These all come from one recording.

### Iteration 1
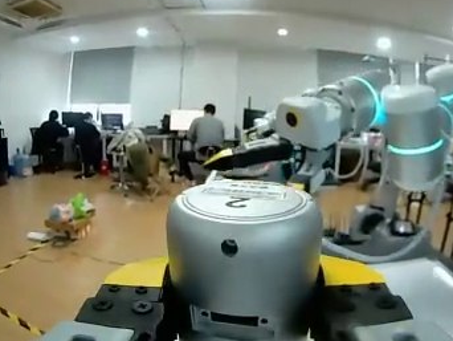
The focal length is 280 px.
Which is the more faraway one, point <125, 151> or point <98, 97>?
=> point <98, 97>
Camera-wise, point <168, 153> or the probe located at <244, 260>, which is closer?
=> the probe located at <244, 260>
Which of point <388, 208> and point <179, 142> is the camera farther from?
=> point <179, 142>

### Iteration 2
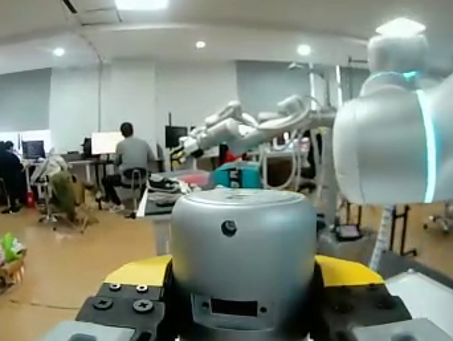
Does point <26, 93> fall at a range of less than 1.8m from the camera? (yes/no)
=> no
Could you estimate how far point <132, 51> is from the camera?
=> 4.1m
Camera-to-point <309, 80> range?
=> 4.7m

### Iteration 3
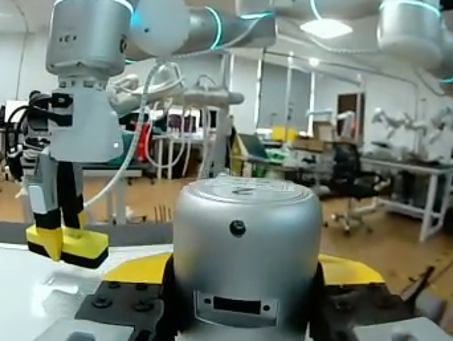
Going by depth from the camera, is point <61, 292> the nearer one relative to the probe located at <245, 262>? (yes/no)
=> no
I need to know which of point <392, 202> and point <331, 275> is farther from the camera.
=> point <392, 202>

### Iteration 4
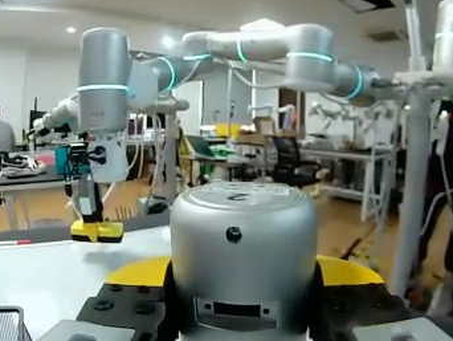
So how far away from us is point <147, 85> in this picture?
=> 0.6m
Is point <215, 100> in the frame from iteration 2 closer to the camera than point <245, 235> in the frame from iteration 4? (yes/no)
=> no
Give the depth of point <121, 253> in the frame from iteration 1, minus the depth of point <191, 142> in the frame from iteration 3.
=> -2.2m
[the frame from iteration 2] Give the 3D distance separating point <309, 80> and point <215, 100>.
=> 1.8m
